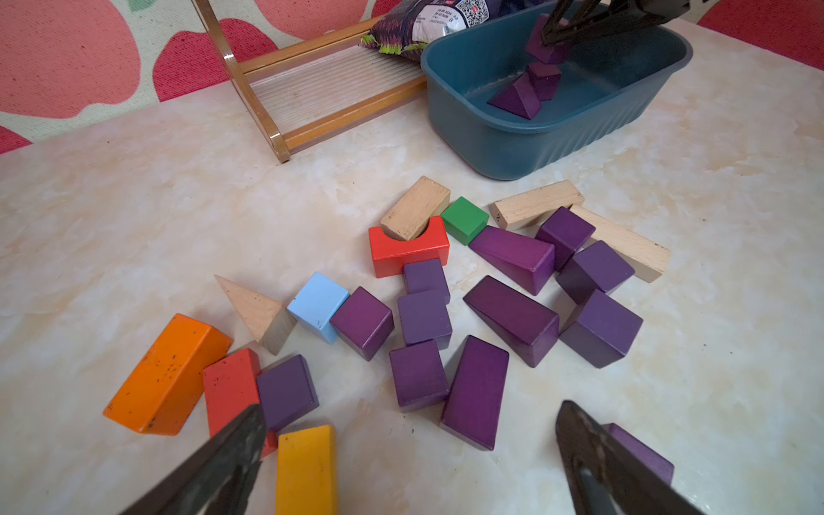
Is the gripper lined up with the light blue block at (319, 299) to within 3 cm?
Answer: no
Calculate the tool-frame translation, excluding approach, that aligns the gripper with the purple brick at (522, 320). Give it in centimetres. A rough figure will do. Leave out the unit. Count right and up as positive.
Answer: (8, -4)
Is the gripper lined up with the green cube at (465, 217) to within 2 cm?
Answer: no
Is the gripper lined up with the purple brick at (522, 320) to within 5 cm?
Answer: no
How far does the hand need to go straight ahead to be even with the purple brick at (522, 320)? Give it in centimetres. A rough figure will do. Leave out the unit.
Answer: 9
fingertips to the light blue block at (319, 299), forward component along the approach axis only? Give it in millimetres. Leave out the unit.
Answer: 94
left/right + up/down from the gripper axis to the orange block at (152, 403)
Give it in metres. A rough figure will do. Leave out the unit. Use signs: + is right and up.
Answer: (-0.14, -0.06)
